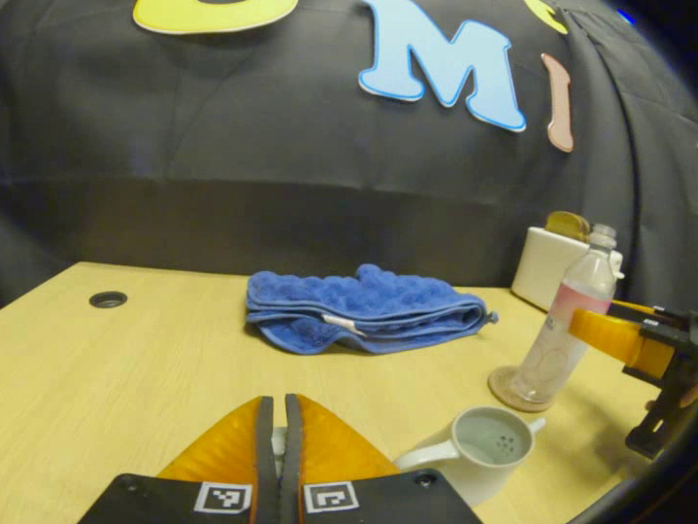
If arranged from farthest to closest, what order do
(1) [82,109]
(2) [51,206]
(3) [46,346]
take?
(2) [51,206] > (1) [82,109] > (3) [46,346]

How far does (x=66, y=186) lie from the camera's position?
0.366 m

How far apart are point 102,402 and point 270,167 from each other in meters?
0.439

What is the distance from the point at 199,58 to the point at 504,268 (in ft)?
2.517

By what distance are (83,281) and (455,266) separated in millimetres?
709

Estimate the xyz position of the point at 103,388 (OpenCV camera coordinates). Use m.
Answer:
(-0.211, 0.133, 0.191)

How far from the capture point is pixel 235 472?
0.243 feet

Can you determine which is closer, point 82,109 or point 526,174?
point 82,109

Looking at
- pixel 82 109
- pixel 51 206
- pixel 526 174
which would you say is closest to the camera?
pixel 82 109

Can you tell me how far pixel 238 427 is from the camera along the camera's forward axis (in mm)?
104

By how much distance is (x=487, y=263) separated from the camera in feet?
2.078

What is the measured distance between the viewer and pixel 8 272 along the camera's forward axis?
12.97 inches

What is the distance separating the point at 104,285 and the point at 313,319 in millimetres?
362

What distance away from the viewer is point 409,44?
453 mm

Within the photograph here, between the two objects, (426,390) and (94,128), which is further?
(94,128)

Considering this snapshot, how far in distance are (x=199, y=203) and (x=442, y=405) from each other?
1.562 ft

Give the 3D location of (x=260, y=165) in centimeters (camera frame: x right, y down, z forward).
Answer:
(-13.7, -17.8, 46.6)

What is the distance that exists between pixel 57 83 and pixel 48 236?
35.1 cm

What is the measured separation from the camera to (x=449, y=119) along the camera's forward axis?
0.517 metres

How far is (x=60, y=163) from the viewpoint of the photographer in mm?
343

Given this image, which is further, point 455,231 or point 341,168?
point 455,231

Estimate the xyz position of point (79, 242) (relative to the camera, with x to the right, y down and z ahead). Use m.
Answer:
(-0.497, -0.044, 0.418)

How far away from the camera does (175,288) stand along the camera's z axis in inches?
17.52
